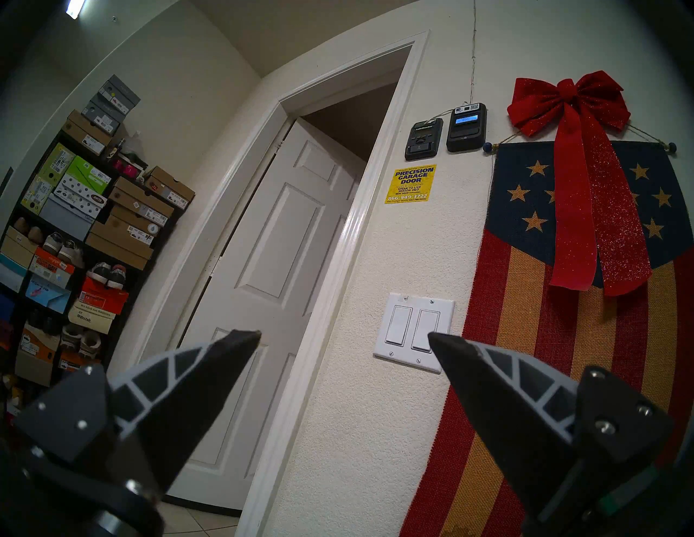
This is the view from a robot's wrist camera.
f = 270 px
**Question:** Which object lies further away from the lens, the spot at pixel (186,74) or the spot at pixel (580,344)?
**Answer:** spot at pixel (186,74)

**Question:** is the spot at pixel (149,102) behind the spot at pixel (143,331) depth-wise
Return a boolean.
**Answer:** True

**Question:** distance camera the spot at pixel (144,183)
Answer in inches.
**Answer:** 45.6

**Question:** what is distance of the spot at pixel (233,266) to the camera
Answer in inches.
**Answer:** 45.7

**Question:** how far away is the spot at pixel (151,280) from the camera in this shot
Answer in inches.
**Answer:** 45.2

